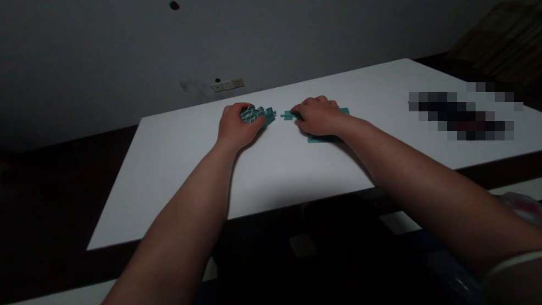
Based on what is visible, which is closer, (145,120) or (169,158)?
(169,158)

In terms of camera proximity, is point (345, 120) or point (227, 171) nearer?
point (345, 120)

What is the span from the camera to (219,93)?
121.7cm

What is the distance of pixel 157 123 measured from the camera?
0.496m

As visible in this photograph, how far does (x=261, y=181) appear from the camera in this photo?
328 mm

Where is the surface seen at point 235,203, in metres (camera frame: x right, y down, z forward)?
(-0.064, 0.120, 0.311)

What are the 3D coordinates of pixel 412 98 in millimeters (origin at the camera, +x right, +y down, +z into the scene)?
(322, -163, 385)

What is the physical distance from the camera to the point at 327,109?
0.313 meters

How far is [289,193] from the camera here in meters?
0.308

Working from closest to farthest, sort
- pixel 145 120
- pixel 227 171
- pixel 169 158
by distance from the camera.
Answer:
1. pixel 227 171
2. pixel 169 158
3. pixel 145 120

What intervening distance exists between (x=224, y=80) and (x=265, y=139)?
1.049 metres

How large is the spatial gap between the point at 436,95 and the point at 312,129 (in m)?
0.283

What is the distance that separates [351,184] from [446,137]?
25.5cm

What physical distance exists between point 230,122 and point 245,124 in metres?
0.031

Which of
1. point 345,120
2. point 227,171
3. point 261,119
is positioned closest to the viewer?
point 345,120

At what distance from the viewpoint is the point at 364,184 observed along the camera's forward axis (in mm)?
302

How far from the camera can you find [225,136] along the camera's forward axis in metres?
0.330

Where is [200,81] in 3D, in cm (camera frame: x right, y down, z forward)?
(-49.3, -65.3, 112.0)

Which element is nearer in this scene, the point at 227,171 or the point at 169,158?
the point at 227,171

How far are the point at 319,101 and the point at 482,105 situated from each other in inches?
11.67

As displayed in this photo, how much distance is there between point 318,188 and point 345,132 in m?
0.137

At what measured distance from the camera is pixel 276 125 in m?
0.411

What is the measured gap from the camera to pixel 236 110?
13.85 inches
